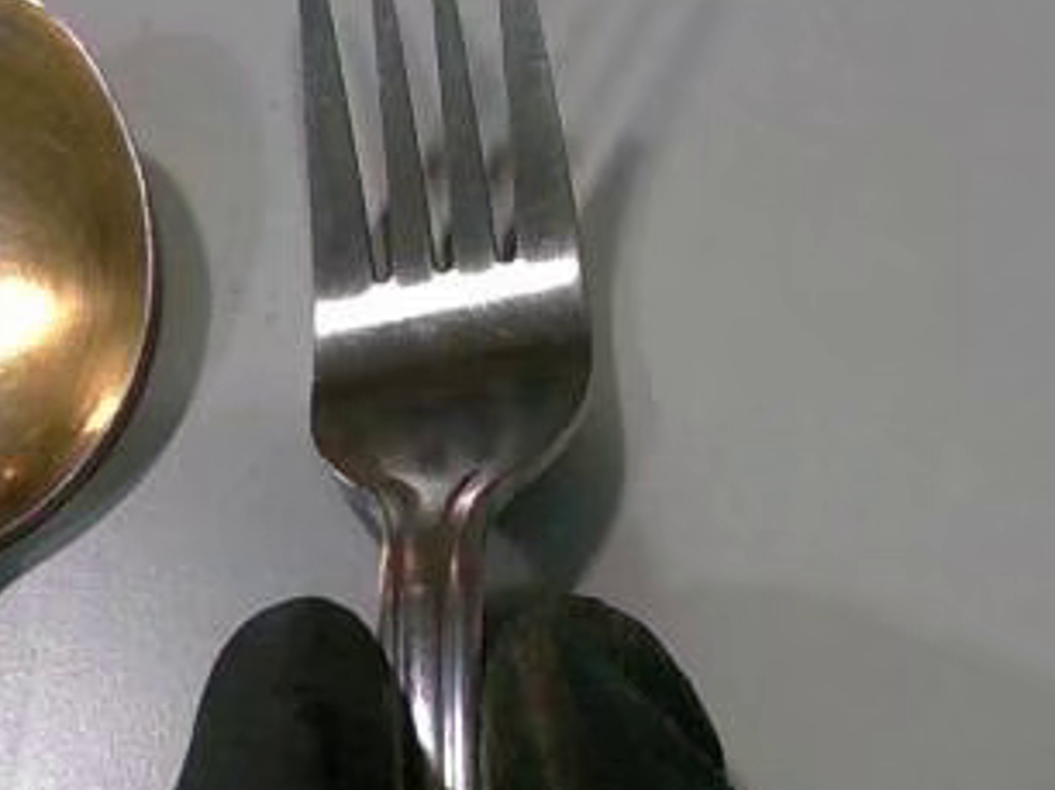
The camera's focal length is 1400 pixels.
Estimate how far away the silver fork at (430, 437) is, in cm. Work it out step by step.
Physical size ≈ 1.9 cm
Endpoints: (315, 441), (567, 433)
Apparent size = sqrt((567 - 315)^2 + (441 - 433)^2) = 252 px
Distance from the camera = focal length * physical size / apparent size = 1400 * 1.9 / 252 = 10.6 cm
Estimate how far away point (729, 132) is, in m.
0.13
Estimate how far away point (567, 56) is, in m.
0.14
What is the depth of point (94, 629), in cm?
11.7
